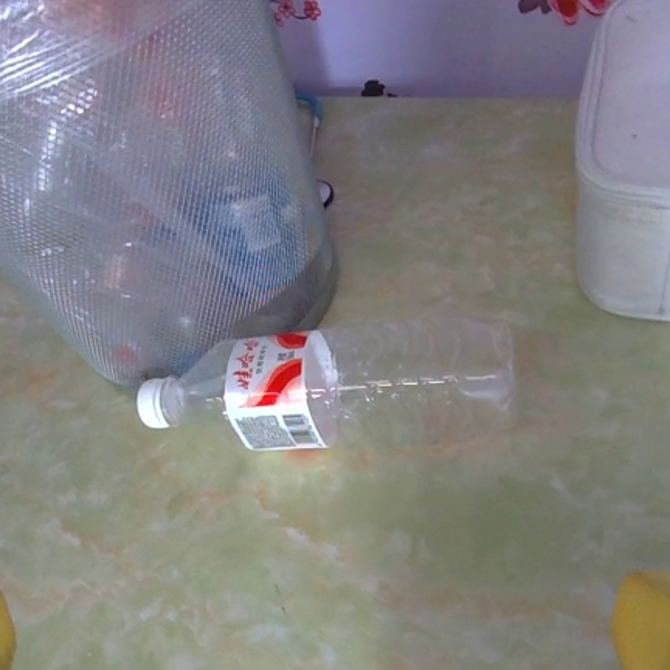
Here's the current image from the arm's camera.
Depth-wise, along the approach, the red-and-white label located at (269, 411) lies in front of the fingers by 228 mm.
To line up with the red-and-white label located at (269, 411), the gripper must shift left.
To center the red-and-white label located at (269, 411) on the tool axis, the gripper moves 19 mm left and 88 mm down.
